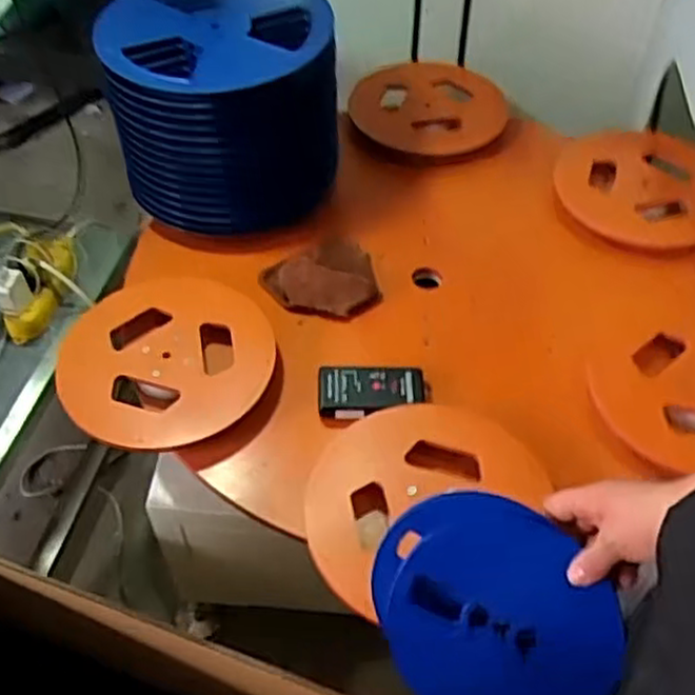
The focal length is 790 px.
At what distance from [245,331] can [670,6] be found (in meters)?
0.918

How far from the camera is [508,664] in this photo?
0.610 m

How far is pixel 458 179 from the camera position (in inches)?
47.36

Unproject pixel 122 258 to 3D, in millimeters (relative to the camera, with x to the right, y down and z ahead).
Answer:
(-358, -142, 1255)

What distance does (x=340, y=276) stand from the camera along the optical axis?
1.046 meters

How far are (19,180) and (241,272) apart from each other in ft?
3.274

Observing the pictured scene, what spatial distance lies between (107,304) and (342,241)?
336 mm

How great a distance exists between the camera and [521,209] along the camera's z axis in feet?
3.923

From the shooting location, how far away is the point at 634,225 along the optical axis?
114.3 cm

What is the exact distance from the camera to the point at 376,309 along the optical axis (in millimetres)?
1074

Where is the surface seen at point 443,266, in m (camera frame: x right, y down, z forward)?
(0.136, -0.114, 1.120)

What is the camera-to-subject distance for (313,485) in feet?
2.871

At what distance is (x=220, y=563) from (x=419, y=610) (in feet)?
1.680

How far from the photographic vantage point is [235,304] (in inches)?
41.15

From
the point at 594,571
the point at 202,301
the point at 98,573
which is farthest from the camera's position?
the point at 98,573

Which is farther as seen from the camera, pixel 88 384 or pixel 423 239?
pixel 423 239

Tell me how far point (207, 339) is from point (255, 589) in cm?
38.2

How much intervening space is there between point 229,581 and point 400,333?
42.6 centimetres

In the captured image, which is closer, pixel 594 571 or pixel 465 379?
pixel 594 571

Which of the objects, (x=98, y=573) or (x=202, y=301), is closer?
(x=202, y=301)

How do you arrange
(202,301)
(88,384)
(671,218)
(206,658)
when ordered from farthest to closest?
(671,218), (202,301), (88,384), (206,658)

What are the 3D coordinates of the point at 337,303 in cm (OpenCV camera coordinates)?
(-1.3, -5.8, 105.4)

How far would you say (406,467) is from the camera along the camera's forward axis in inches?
35.46
